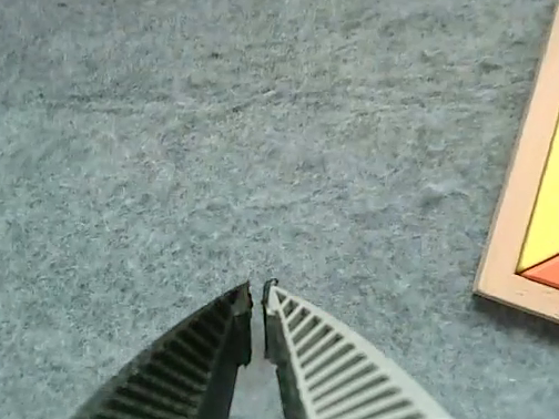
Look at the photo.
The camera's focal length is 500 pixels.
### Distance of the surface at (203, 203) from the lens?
approximately 194 mm

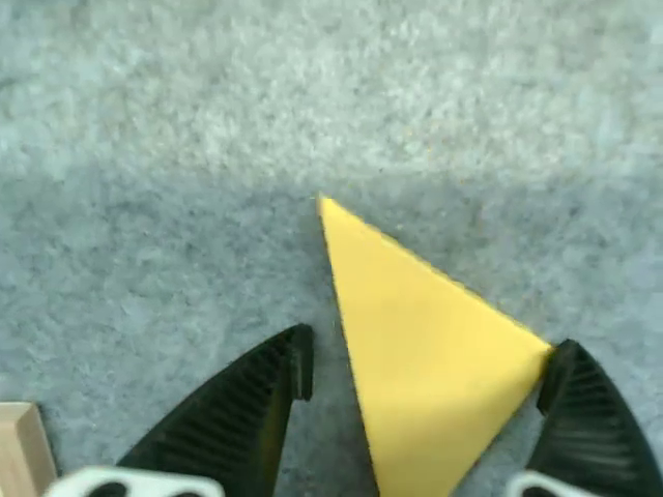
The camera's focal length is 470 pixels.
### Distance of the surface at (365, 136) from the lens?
approximately 102 mm

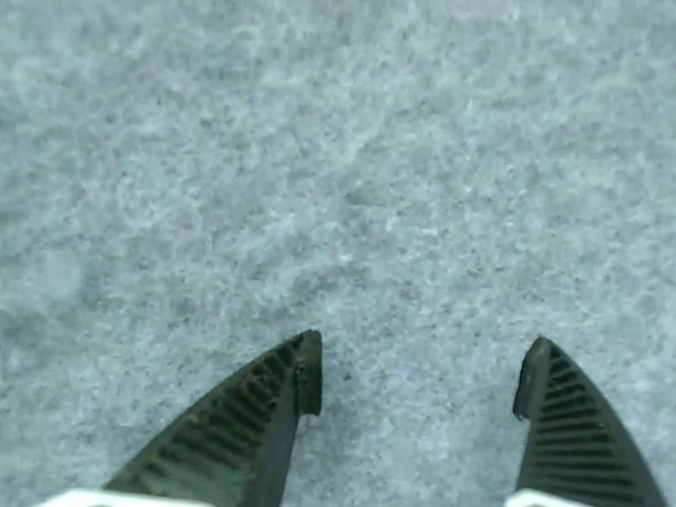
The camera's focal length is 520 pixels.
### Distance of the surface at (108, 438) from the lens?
approximately 122 mm

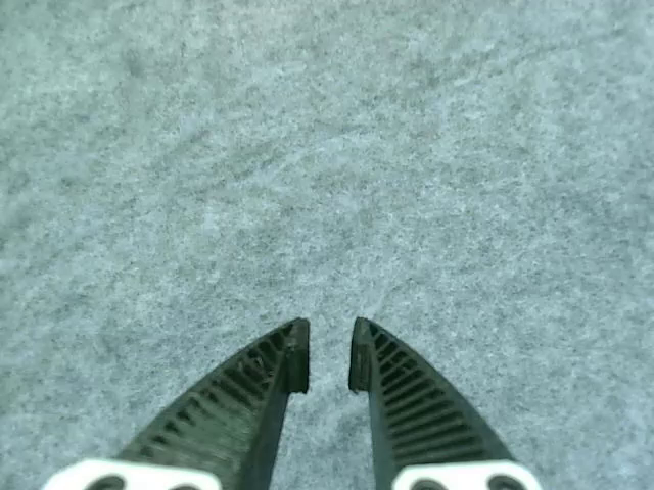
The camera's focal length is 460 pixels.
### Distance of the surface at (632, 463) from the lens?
approximately 140 mm

